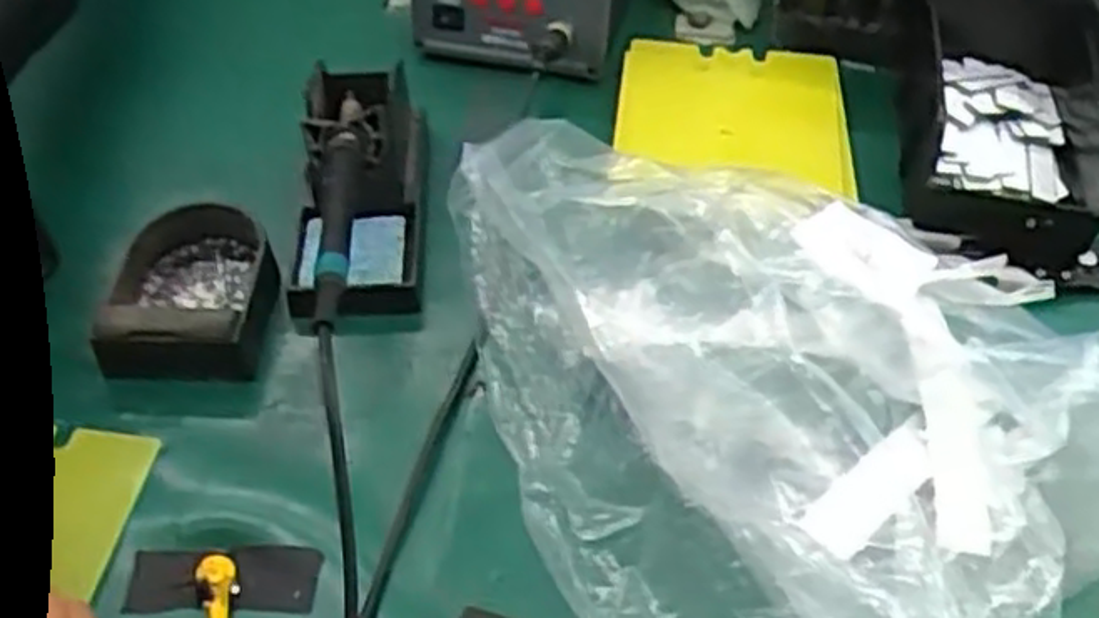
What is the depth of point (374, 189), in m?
0.572
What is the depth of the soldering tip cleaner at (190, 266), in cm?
58.3
